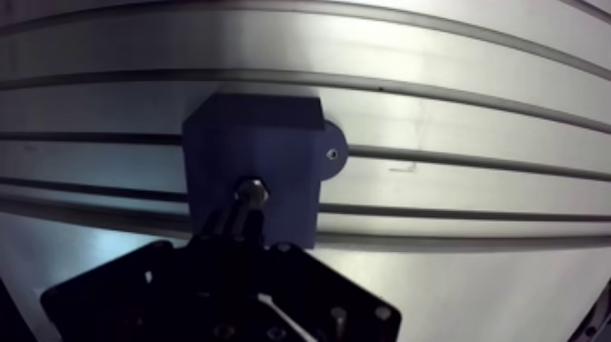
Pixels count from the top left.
Q: Compared with the spot at pixel (222, 222), is the spot at pixel (426, 168) closer to the camera?
A) Yes B) No
A: B) No
